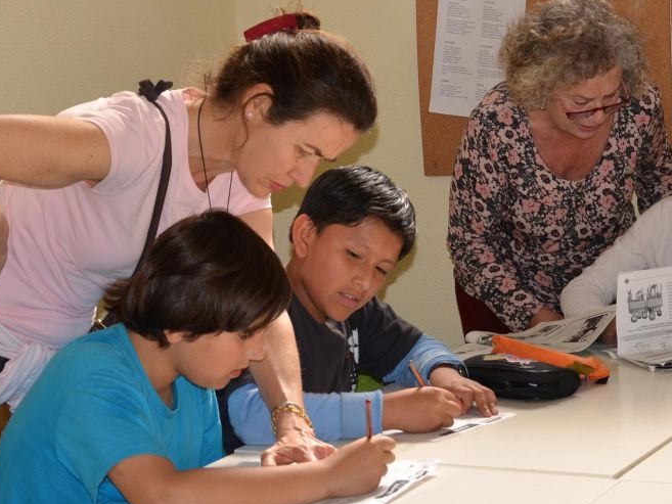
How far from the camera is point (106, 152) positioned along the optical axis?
1820 mm

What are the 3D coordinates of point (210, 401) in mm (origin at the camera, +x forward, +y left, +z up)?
(1798, 198, -235)

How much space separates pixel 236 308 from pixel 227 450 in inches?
17.0

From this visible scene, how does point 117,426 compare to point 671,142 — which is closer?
point 117,426

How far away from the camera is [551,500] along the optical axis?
1.46m

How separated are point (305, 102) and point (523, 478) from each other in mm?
692

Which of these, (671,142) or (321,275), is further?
(671,142)

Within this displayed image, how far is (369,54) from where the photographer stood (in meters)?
3.80

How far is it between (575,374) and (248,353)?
74 cm

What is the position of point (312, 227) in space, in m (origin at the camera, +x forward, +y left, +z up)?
(2.16, 0.04, 0.05)

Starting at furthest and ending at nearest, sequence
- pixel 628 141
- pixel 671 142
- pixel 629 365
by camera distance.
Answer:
1. pixel 671 142
2. pixel 628 141
3. pixel 629 365

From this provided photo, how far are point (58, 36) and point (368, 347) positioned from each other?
138 cm

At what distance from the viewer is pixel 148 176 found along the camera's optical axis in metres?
1.90

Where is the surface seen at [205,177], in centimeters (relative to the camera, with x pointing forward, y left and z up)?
(199, 23, 13)

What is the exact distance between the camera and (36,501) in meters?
1.60

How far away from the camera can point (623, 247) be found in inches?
106

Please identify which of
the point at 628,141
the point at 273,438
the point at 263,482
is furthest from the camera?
the point at 628,141

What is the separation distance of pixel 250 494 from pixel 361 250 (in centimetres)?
73

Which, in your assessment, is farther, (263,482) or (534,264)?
(534,264)

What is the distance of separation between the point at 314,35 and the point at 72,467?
80cm

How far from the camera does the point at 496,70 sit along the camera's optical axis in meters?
3.59

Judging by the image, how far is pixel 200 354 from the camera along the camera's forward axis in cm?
160

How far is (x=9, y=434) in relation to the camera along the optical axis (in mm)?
1635
